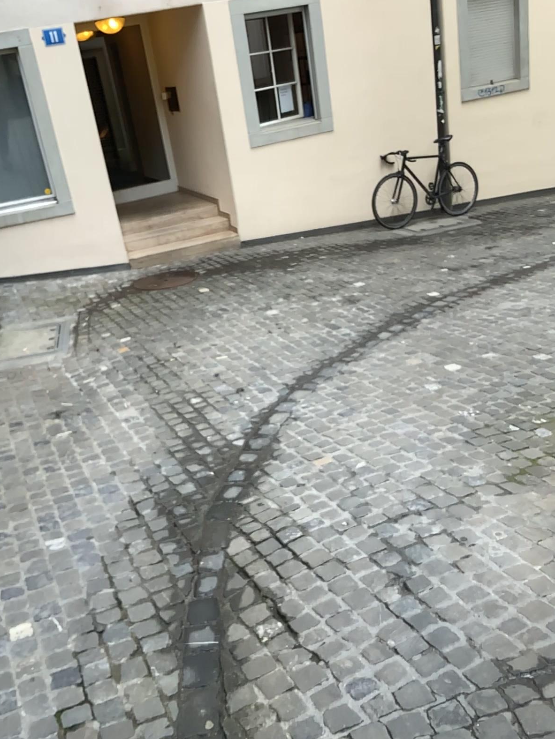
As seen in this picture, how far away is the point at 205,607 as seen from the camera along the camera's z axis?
2689mm

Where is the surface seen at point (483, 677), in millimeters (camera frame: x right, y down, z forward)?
(576, 863, 2113)

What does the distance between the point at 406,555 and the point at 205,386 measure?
2.40 metres

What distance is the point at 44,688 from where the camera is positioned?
2.37 m

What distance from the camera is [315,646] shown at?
2.38m

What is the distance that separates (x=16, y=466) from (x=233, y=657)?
2.10 m

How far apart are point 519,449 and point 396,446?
1.86 ft

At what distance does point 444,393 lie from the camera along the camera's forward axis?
4.31 meters

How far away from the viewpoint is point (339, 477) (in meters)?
3.44

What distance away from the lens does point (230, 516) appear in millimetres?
3286

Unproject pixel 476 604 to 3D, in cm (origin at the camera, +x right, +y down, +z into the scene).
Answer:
(64, 75, 242)

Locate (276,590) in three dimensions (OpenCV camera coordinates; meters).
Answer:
(0.00, 0.79, 2.71)

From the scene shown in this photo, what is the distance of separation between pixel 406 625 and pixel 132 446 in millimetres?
2156

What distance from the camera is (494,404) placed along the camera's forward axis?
409 centimetres

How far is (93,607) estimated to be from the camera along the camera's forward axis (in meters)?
2.77

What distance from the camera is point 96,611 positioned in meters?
2.74
